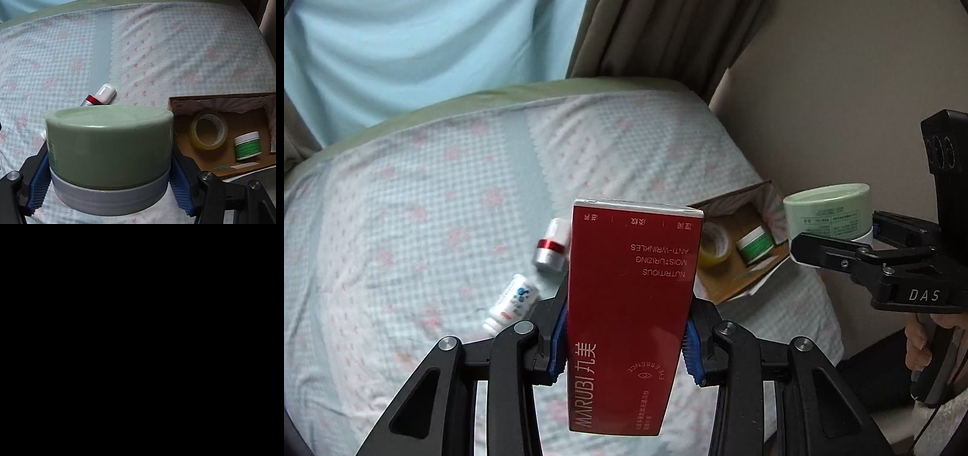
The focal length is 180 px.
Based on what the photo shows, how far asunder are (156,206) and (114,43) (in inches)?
19.38

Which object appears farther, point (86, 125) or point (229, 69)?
point (229, 69)

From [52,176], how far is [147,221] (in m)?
0.386

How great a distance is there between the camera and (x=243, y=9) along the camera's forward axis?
1.857 feet

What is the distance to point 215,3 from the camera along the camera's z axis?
0.576m

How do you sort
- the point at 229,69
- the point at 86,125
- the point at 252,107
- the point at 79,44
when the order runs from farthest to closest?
1. the point at 79,44
2. the point at 229,69
3. the point at 252,107
4. the point at 86,125

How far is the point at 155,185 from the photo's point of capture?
81 mm

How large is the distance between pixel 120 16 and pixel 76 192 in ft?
2.105

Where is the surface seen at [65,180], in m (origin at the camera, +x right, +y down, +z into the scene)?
(-0.031, 0.032, 0.073)

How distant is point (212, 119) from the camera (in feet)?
1.425

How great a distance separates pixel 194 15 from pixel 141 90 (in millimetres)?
360

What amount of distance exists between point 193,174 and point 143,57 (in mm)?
481

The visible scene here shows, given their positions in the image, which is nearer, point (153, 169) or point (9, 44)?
point (153, 169)

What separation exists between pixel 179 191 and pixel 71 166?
0.175ft

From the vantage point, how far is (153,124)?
81mm

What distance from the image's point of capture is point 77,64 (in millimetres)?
535

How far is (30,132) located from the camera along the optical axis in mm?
471

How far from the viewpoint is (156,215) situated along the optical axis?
0.383 metres

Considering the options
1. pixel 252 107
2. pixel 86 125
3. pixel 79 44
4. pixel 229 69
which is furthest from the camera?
pixel 79 44

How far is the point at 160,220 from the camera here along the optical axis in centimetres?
37.7

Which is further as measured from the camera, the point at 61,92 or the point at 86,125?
the point at 61,92

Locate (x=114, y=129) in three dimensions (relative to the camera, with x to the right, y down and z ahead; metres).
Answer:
(-0.009, 0.007, 0.069)

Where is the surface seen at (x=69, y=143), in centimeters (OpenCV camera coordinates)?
(-2.7, 1.3, 6.8)
